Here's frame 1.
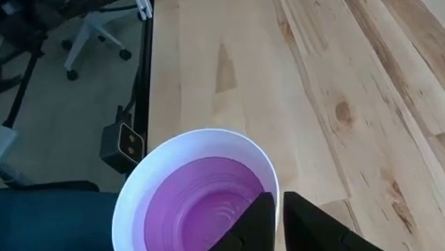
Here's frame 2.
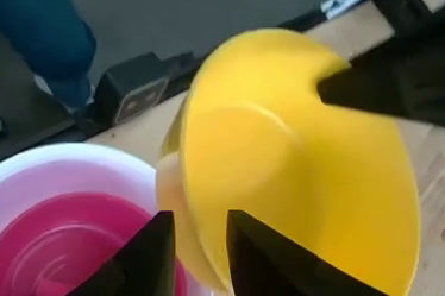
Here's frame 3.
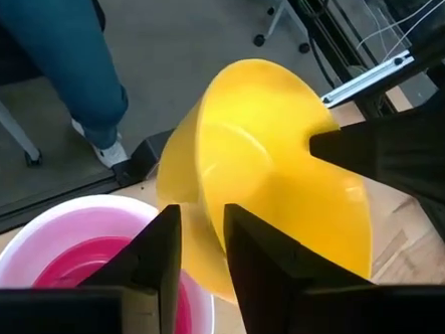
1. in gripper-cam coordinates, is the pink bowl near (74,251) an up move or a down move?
down
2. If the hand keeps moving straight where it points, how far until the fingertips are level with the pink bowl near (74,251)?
0.107 m
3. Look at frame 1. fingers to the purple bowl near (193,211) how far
0.240 m
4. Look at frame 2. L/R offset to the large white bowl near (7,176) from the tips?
0.102 m left
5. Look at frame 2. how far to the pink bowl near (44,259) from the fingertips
0.179 m
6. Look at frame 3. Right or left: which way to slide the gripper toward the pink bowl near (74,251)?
left
